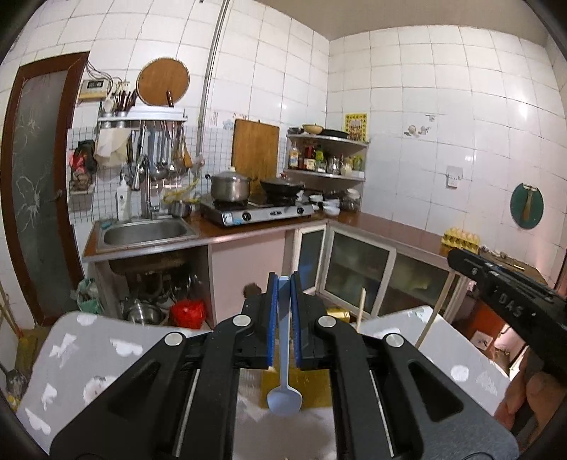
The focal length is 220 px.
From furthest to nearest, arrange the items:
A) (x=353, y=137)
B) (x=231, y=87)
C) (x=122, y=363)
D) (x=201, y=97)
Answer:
(x=353, y=137)
(x=231, y=87)
(x=201, y=97)
(x=122, y=363)

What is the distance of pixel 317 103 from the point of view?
200.9cm

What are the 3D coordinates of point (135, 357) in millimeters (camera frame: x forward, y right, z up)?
(301, -294, -263)

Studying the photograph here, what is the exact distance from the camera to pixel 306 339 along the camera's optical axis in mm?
68

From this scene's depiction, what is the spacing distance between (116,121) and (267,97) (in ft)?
3.937

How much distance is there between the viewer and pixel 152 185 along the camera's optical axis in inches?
47.10

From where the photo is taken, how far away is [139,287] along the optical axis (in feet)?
3.902

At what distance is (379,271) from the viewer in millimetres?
1331

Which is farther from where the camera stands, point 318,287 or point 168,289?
point 318,287

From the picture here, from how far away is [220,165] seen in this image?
1525mm

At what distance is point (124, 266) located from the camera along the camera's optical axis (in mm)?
810

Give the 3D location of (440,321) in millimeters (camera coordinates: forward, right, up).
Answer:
(480, 465, -287)

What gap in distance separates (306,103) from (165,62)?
4.491 ft

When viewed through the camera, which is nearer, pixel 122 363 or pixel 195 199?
pixel 122 363

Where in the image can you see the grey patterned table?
[92, 354]

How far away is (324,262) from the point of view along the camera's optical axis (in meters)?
1.651

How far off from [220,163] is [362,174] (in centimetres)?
122.9

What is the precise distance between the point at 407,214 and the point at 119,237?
2030mm
